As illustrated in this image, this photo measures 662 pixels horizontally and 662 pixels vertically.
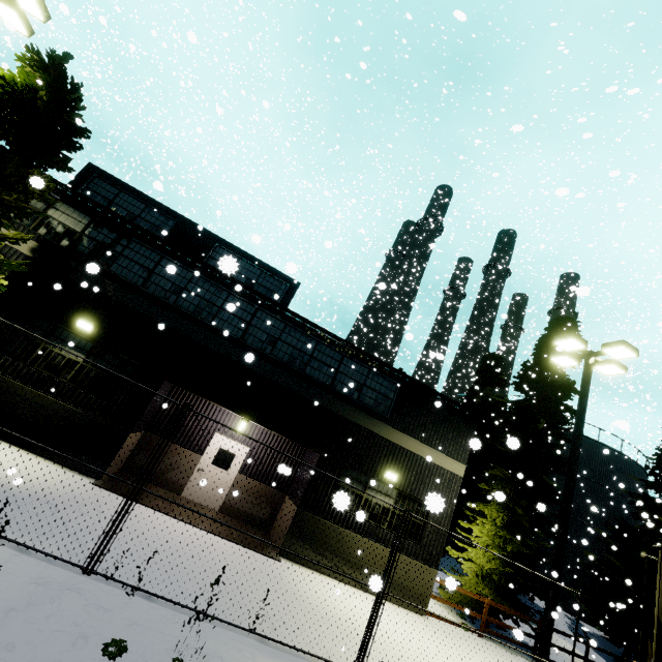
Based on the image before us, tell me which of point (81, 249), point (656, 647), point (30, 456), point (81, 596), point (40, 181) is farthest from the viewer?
point (81, 249)

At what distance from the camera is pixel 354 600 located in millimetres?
10273

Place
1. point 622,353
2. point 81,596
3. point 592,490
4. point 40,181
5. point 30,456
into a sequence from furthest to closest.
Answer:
point 592,490 → point 622,353 → point 30,456 → point 81,596 → point 40,181

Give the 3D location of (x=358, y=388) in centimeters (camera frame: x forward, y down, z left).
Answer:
(1332, 231, -110)

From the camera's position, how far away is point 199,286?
40.5 ft

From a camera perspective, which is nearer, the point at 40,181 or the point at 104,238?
the point at 40,181

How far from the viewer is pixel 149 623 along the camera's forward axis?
516 cm

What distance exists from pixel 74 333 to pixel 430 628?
15.3 meters

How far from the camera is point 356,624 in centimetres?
866

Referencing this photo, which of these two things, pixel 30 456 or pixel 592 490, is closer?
pixel 30 456

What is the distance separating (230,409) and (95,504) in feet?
13.6

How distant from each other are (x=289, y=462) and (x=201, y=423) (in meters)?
3.87

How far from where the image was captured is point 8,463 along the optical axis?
8.30m

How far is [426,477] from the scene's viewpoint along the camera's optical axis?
1316 centimetres

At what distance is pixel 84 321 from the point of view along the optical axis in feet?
35.1

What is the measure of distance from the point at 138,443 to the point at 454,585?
11.4 meters

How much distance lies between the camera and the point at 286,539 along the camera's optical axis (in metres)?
11.1

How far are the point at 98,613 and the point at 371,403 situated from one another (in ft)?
32.6

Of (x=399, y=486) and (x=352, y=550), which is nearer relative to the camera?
(x=352, y=550)

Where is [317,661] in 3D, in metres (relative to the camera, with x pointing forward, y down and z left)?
(6.25, 6.24, 0.26)

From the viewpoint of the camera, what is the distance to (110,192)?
15086mm

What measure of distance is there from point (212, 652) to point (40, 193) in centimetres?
1089

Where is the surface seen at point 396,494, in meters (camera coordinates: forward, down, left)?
(12.78, 6.33, -2.54)
